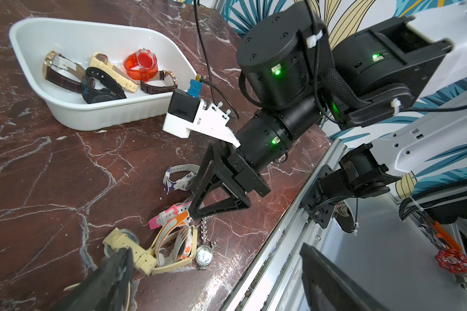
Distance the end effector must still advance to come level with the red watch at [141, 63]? 33.4 centimetres or so.
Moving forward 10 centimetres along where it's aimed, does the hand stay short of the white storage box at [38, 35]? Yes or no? yes
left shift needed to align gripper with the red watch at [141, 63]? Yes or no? yes
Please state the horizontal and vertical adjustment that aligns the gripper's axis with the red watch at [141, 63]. Move 15.3 centimetres to the left and 8.2 centimetres up.
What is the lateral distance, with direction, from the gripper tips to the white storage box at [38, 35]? Just about 25.5 centimetres to the left.
